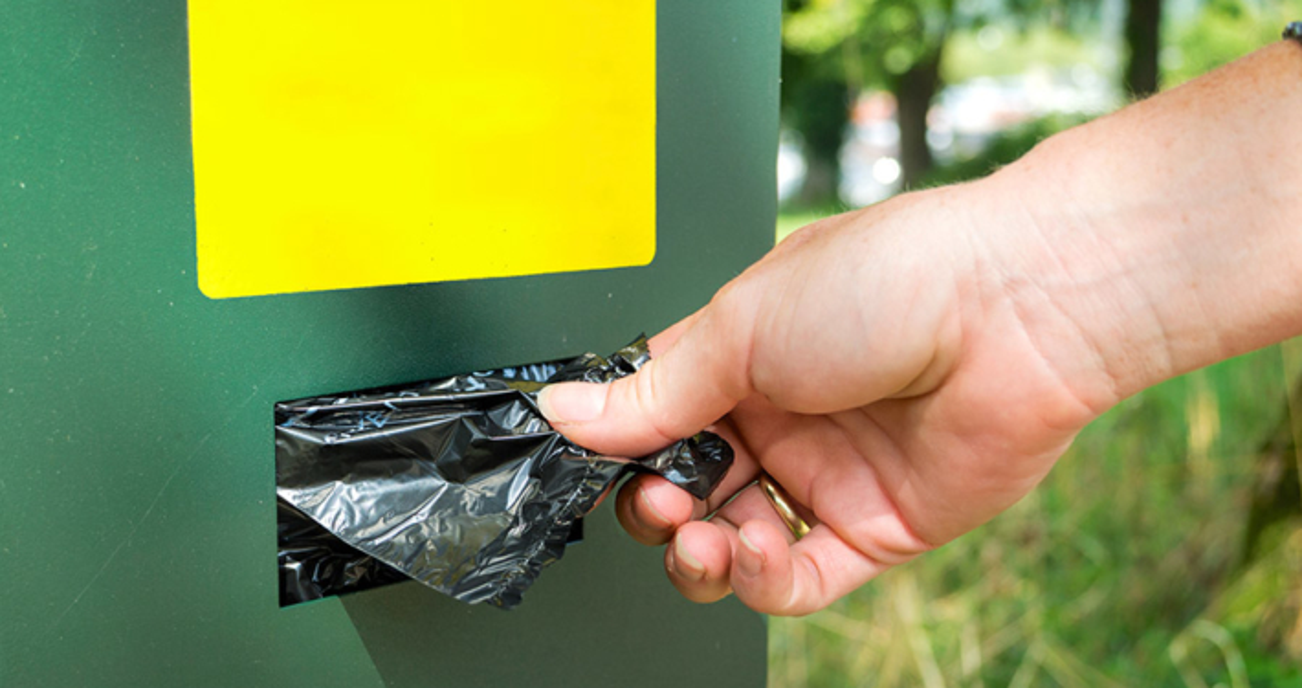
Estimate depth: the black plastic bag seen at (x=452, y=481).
18.7 in
